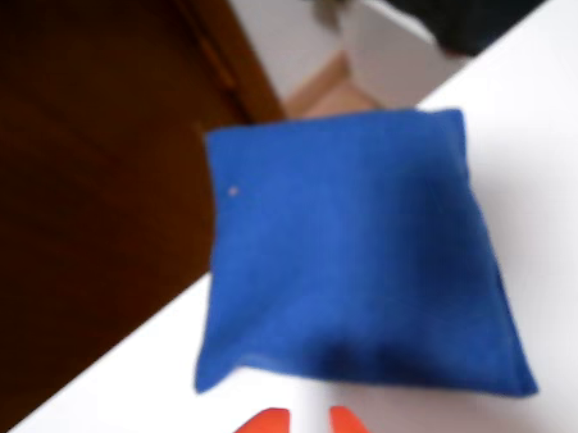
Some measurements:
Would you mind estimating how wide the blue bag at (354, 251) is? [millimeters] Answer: Roughly 92 mm.
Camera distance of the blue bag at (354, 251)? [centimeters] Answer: Roughly 14.4 cm.
